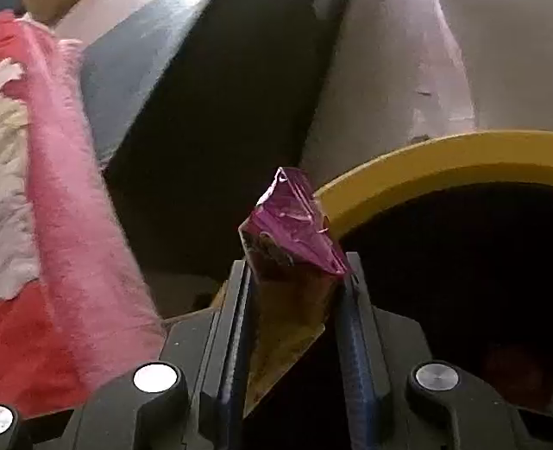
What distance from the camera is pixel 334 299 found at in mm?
108

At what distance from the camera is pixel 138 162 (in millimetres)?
619

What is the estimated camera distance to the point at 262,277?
0.367ft

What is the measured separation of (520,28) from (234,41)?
0.649m

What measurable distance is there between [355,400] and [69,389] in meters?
0.165

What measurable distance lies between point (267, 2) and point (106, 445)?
3.098 feet

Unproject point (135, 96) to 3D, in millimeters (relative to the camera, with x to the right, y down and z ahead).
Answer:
(-179, -158, 639)

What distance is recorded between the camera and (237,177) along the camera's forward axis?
848 mm

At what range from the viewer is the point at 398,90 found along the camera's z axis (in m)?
1.073

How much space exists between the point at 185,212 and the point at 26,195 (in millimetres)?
412

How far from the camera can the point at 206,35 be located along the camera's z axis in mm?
733

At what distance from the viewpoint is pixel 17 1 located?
1699 mm

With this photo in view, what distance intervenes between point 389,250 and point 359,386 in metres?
0.219

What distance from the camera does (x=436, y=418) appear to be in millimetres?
75

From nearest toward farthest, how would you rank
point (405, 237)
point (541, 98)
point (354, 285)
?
point (354, 285) → point (405, 237) → point (541, 98)

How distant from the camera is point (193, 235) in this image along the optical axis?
0.741 meters

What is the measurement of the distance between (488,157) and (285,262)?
18.8cm

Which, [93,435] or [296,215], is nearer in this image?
[93,435]

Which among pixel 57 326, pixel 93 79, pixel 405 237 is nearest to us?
pixel 57 326

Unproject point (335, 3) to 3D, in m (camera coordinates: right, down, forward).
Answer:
(0.145, -0.545, 1.229)

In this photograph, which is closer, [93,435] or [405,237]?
[93,435]

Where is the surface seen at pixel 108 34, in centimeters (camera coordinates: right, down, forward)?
(-27.9, -30.5, 80.4)

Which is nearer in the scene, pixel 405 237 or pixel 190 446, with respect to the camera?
pixel 190 446
